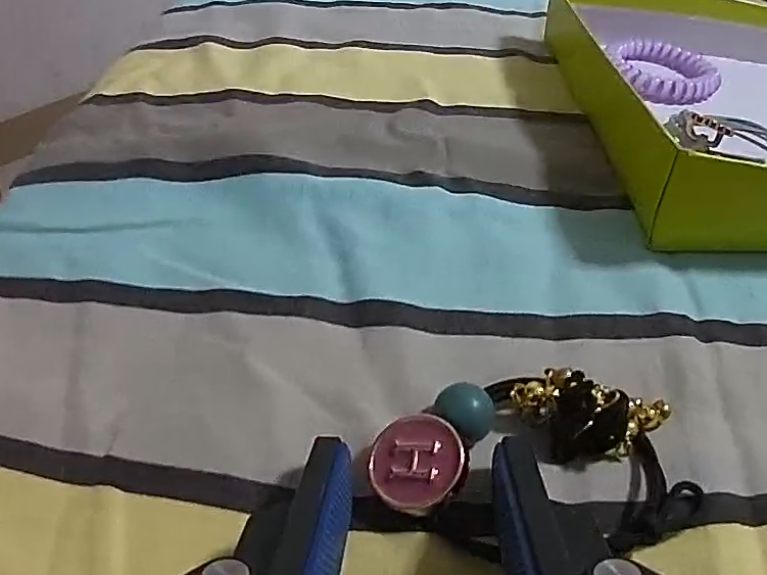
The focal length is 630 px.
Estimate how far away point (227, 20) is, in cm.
27.8
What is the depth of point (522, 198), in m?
0.191
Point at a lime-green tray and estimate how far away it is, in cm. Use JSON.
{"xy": [691, 198], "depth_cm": 16.3}
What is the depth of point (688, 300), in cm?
16.5
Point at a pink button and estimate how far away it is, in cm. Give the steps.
Pixel: (420, 461)
Endpoints: (381, 498), (451, 427)
Size in the image = √((451 − 381)² + (498 − 427)²) = 100 px
Real size ≈ 2.0 cm
Depth = focal length × real size ÷ size in the image = 630 × 2.0 ÷ 100 = 12.6 cm
